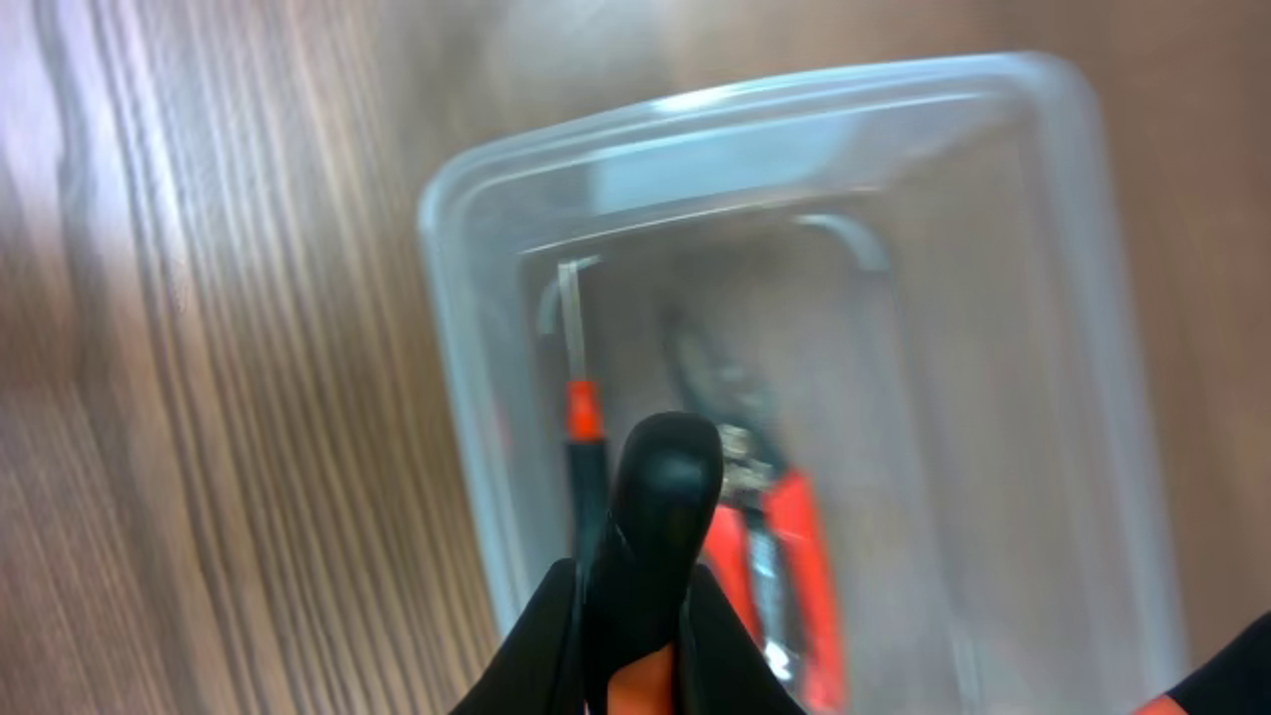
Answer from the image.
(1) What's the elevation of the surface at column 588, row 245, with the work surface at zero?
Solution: 0 millimeters
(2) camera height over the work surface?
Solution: 270 millimeters
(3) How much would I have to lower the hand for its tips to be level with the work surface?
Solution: 176 millimeters
